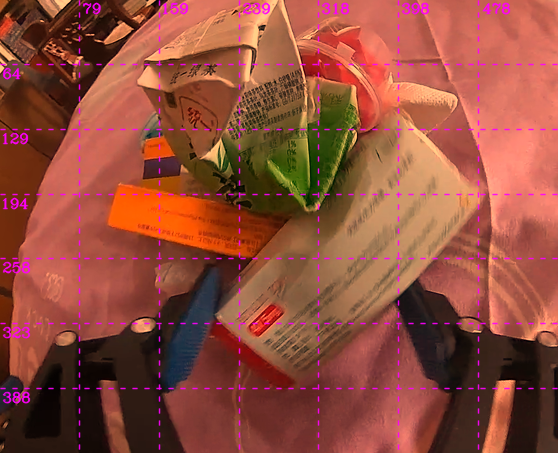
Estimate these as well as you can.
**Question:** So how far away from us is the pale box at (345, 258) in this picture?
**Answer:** 9.5 cm.

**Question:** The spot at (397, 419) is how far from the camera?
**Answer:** 9.6 cm.

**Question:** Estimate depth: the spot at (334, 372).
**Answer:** 11.3 cm.

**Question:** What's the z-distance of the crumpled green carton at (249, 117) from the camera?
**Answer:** 8.7 cm.

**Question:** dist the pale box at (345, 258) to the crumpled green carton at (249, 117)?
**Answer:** 5.5 cm.

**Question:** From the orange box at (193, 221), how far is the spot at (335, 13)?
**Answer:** 20.6 cm.

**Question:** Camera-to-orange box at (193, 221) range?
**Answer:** 11.9 cm.

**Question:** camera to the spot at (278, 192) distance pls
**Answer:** 10.0 cm.

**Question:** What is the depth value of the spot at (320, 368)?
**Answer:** 11.6 cm.

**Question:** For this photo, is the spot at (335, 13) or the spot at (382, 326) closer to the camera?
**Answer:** The spot at (382, 326).

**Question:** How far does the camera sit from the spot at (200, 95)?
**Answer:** 8.0 cm.

